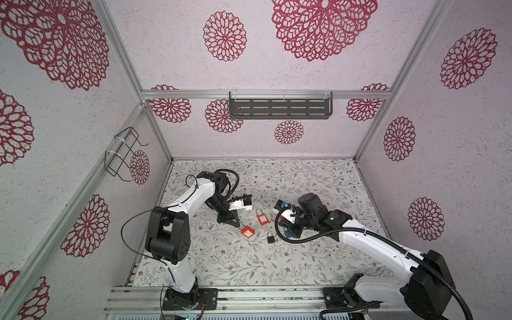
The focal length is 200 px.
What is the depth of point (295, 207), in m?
0.722
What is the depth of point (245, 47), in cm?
80.4
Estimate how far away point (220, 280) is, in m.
0.801
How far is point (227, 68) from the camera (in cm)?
86.5
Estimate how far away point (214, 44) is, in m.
0.792
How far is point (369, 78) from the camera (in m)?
0.906
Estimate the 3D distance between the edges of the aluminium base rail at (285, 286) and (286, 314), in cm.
9.0
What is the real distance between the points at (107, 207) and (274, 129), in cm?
85.9
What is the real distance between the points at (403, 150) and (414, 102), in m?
0.205
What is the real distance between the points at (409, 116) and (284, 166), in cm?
63.4
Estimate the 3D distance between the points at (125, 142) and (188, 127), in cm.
35.7
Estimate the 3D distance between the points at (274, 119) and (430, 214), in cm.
79.6
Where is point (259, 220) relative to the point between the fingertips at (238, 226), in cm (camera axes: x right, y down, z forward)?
9.0, 0.5, 13.6
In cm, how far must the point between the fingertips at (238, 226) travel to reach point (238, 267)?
17.6
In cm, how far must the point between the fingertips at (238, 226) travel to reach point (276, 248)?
21.1
